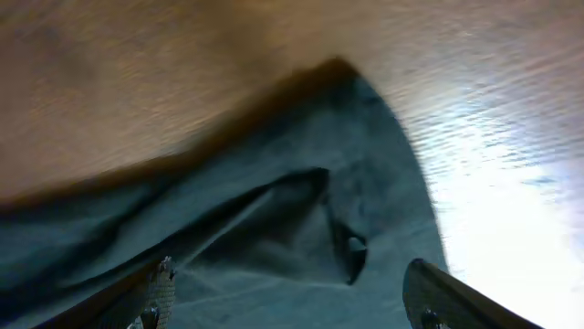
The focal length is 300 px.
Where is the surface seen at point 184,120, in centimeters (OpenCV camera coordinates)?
(-5.2, -2.1, 14.6)

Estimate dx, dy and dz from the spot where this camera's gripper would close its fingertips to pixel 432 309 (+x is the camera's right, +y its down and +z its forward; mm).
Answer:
(38, 4, -17)

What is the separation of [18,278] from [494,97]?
0.306 m

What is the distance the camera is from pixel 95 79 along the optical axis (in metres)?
0.138

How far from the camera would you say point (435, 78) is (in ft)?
0.432

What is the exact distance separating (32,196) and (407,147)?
0.709 feet

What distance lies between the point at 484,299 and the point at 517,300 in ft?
0.642

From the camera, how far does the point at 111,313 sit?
0.062m

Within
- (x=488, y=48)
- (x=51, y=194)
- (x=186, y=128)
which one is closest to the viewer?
(x=488, y=48)

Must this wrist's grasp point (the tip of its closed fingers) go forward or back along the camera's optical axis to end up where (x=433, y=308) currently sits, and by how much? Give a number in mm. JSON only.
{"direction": "back", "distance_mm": 18}

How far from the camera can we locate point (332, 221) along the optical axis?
16.9cm

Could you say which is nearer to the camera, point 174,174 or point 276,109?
point 276,109

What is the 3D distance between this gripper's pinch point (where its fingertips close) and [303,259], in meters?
0.092

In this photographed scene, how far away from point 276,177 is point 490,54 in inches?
4.43

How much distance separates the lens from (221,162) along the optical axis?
0.509 feet

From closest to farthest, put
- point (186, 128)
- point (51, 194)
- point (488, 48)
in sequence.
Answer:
point (488, 48), point (186, 128), point (51, 194)

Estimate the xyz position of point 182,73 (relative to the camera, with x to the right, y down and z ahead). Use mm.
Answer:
(-49, -41, 135)

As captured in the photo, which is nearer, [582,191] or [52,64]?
[52,64]

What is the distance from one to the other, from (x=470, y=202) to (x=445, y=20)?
0.100m

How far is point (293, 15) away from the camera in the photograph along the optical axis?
12.1 cm

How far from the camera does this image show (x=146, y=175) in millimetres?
164

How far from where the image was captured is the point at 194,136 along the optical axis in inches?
5.93

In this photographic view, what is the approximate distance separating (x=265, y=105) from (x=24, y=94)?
0.386ft

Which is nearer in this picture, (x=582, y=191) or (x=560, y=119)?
(x=560, y=119)

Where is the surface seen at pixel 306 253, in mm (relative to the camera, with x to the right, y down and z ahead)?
(10, 55, 181)

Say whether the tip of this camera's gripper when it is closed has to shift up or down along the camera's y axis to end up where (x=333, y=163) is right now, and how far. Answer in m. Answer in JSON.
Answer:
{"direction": "up", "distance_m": 0.035}

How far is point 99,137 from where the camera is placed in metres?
0.153
